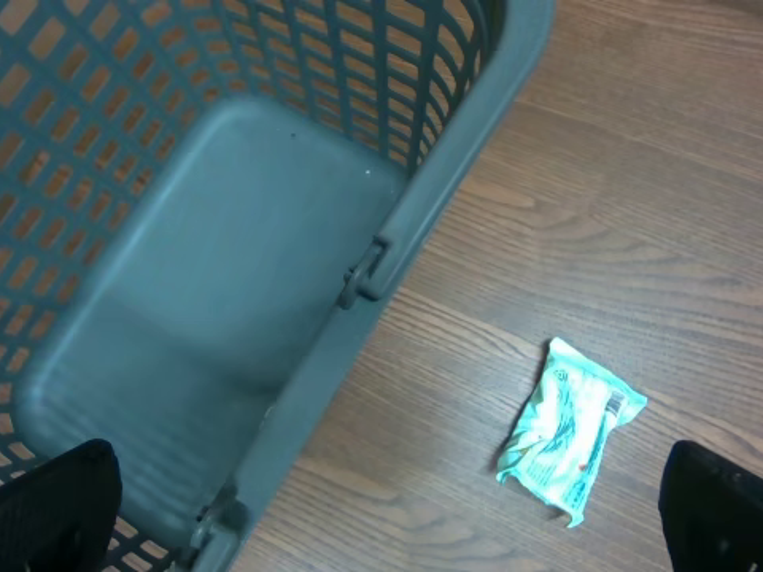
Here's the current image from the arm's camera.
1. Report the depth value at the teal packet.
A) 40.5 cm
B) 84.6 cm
A)
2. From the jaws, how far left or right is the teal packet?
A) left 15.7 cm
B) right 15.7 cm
B)
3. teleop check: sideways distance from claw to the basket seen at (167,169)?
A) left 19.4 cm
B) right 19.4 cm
A)
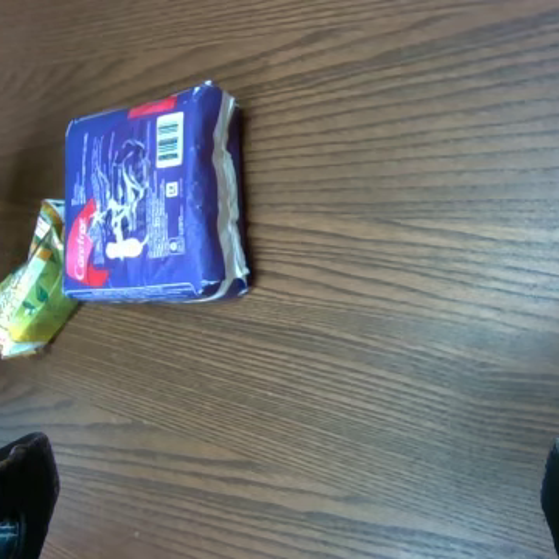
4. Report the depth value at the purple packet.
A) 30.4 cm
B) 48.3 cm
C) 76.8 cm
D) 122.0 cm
A)
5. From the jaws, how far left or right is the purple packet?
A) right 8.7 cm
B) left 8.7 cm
B)
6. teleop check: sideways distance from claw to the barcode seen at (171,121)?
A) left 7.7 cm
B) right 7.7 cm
A)
